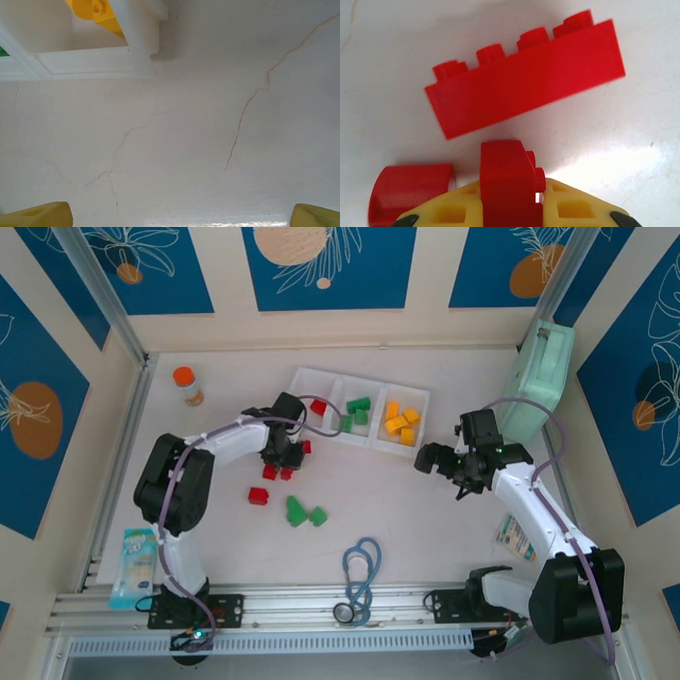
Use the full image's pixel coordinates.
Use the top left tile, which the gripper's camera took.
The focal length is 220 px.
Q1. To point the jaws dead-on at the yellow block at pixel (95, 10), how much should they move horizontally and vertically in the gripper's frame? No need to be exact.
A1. Shift 0.07 m to the left and 0.08 m up.

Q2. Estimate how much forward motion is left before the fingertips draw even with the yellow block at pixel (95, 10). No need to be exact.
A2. It's 0.13 m.

